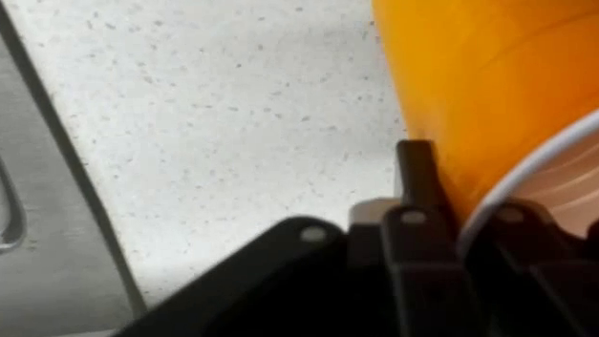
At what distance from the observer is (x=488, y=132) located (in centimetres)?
13.8

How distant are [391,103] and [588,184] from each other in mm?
115

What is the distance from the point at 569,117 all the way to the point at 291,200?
0.231m

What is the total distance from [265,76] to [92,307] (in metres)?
0.191

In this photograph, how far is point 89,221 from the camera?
0.348 metres

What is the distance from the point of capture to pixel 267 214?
35.3 cm

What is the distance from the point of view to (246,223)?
357 millimetres

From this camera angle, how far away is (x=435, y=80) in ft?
0.544

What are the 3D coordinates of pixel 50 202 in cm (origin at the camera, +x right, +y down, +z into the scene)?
(-12.0, 1.6, 33.7)

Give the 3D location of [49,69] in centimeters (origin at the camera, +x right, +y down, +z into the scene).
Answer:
(-10.2, -4.1, 28.2)

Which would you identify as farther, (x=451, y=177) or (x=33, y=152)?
(x=33, y=152)

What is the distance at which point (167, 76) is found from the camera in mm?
287

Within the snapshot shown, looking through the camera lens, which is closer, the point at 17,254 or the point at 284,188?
the point at 284,188

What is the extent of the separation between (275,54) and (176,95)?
0.156ft

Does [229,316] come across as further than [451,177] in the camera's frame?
No

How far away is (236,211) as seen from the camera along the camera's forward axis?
35.0 cm

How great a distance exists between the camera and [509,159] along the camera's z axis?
5.04 inches

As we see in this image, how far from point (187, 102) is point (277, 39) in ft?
0.166

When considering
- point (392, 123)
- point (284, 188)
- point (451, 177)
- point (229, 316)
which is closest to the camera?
point (229, 316)

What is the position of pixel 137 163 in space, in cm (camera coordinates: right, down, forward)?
(-7.5, -0.2, 32.4)

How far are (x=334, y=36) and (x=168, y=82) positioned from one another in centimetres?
7.2

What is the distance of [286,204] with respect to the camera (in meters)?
0.348

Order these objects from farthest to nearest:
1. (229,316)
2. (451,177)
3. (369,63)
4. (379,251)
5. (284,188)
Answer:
(284,188)
(369,63)
(451,177)
(379,251)
(229,316)
